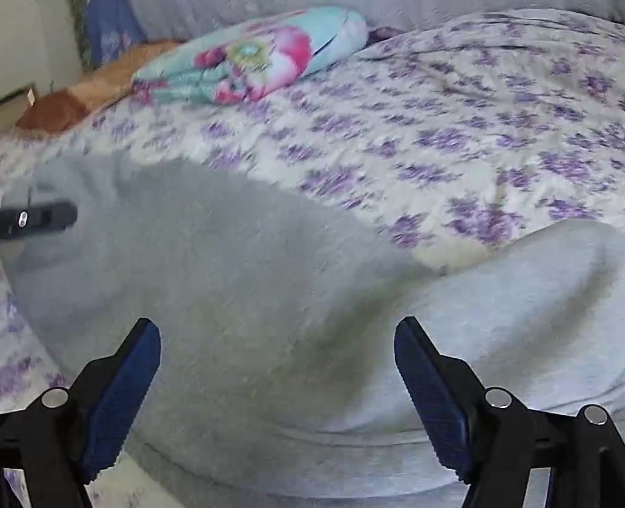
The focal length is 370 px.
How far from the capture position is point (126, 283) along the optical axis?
26.2 cm

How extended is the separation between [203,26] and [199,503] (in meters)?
1.279

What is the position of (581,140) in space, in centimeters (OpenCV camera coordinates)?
(36.6, -14.1, 38.9)

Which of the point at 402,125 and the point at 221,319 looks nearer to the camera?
the point at 221,319

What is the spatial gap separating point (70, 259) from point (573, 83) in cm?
74.7

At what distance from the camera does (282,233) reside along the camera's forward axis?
0.259 metres

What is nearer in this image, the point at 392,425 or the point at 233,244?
the point at 392,425

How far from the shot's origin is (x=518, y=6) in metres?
0.544

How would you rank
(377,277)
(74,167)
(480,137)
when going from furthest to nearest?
(480,137)
(74,167)
(377,277)

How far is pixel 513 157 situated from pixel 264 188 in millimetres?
292

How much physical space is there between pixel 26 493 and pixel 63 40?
6.756 feet

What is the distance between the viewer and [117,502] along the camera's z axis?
138 millimetres

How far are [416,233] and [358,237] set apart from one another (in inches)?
3.08

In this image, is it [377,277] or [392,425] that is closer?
[392,425]

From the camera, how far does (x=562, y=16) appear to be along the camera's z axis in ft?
1.602

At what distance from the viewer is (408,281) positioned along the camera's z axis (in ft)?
0.687

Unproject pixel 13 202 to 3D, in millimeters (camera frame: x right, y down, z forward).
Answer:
(-330, -51, 313)

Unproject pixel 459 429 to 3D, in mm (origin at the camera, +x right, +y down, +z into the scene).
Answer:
(32, 38, 70)

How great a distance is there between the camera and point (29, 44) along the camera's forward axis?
1.221 meters

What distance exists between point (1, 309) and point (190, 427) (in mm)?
264

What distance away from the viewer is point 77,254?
0.292 m

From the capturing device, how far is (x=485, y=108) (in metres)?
0.512

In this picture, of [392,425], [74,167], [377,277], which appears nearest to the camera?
[392,425]
